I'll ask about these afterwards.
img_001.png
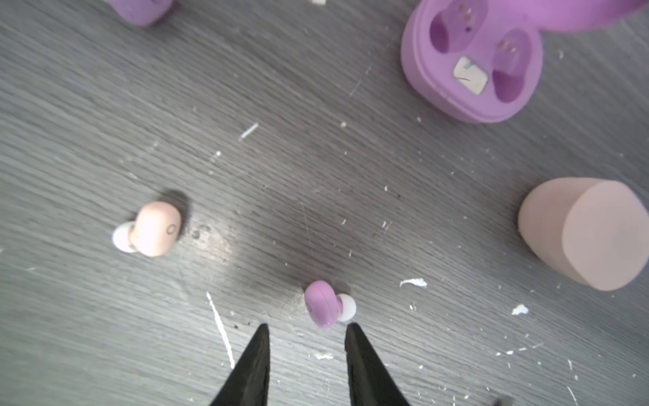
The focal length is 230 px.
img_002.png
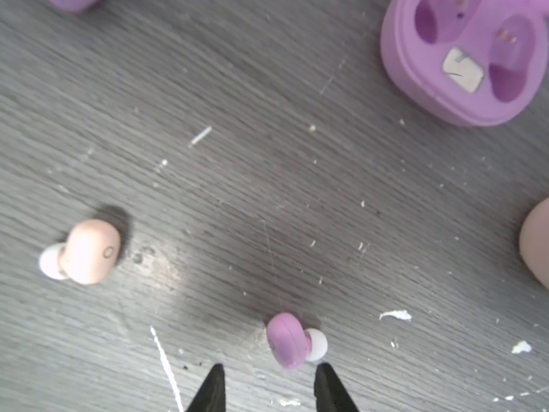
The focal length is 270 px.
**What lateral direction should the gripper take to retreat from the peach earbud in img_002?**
right

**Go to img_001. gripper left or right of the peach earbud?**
right

